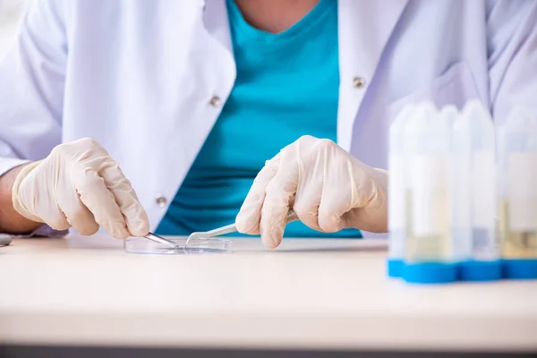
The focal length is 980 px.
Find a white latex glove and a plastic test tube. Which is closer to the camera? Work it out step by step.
White latex glove: pixel (315, 191), depth: about 83.3 cm
Plastic test tube: pixel (427, 197), depth: about 63.1 cm
Compare the depths: 63.1 < 83.3
Answer: plastic test tube
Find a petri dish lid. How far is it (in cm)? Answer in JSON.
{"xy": [178, 247], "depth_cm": 85.1}
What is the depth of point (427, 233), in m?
0.629
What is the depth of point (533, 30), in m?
1.120
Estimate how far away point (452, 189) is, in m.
0.637
